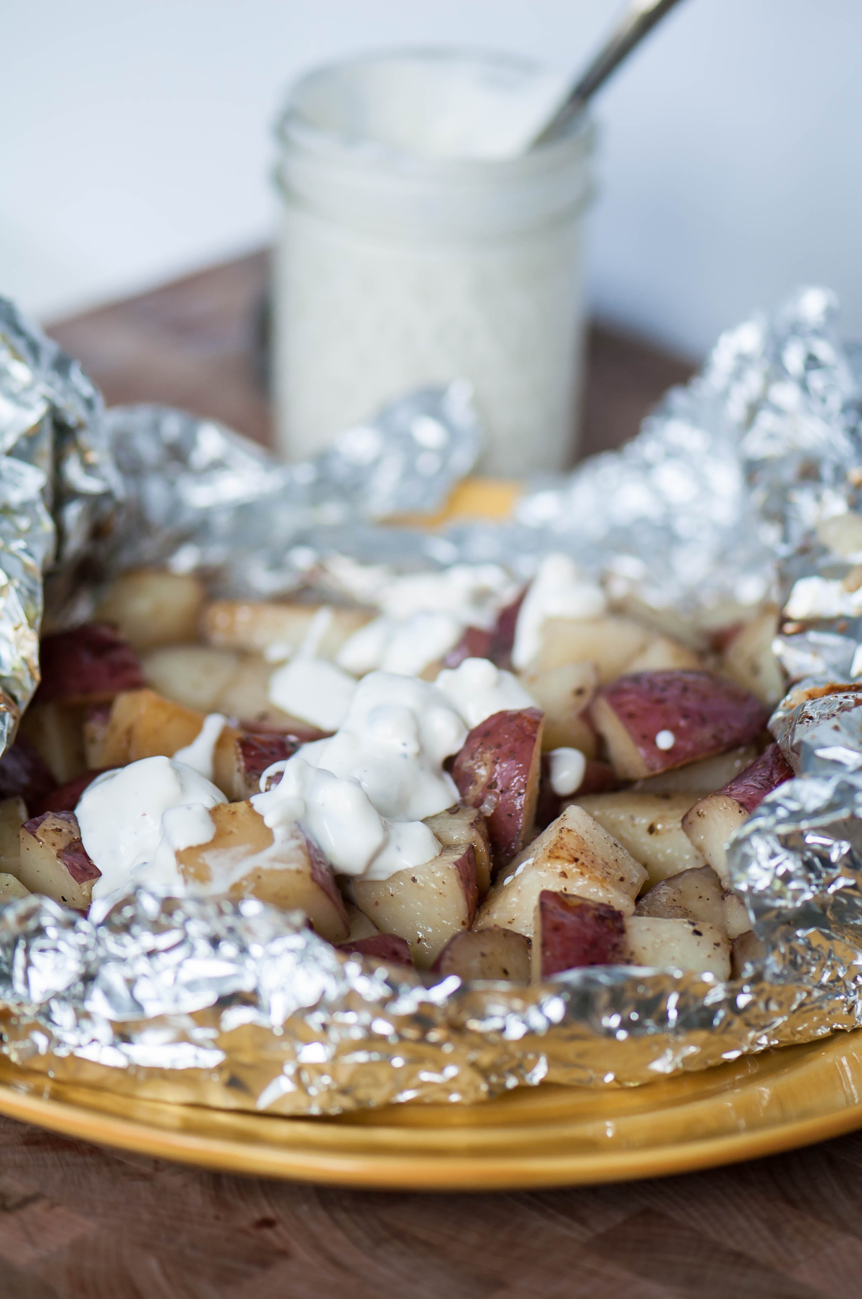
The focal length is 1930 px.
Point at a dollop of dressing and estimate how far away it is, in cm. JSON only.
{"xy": [371, 778], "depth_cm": 31.4}
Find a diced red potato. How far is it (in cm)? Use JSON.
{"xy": [672, 720], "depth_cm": 33.3}
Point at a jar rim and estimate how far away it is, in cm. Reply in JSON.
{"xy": [400, 155], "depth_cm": 42.4}
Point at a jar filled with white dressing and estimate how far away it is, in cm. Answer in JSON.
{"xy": [429, 250], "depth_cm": 43.4}
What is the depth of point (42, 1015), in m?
0.281
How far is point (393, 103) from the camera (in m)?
0.463
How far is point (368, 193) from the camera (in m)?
0.429
